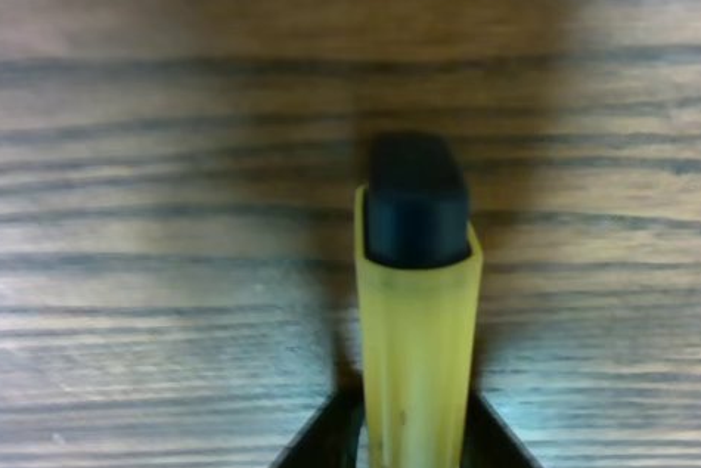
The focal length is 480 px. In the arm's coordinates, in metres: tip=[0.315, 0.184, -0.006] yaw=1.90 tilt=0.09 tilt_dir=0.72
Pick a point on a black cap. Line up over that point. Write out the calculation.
Black cap: pixel (416, 200)
Where the gripper would land: (411, 407)
Gap right in the image: about 0.000 m
Gap up in the image: about 0.054 m
Image right, in the arm's axes = (cos(yaw), sin(yaw)) = (cos(1.90), sin(1.90)) = (-0.323, 0.946)
Image up, in the arm's axes = (-sin(yaw), cos(yaw)) = (-0.946, -0.323)
Move = gap right * image right + gap up * image up = 0.000 * (-0.323, 0.946) + 0.054 * (-0.946, -0.323) = (-0.051, -0.017) m
Target = tip + move = (0.315, 0.184) + (-0.051, -0.017) = (0.264, 0.167) m
Length of the move = sqrt((-0.051)^2 + (-0.017)^2) = 0.054 m
Lined up before the move (within 0.02 m)? 0.054 >= 0.02, so no
